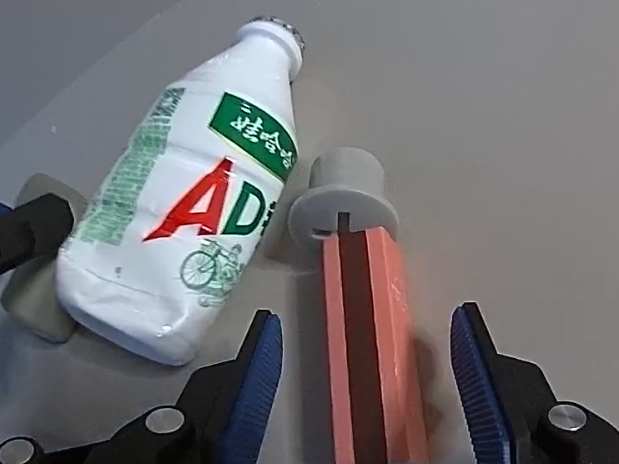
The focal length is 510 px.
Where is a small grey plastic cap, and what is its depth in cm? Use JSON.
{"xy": [343, 197], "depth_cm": 14.1}
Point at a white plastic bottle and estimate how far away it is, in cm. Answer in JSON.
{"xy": [188, 209], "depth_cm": 15.2}
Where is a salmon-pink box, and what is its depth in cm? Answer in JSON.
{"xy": [375, 351], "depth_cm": 12.0}
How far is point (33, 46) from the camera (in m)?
0.284
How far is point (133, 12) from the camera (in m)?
0.310
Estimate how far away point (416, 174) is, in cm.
17.4
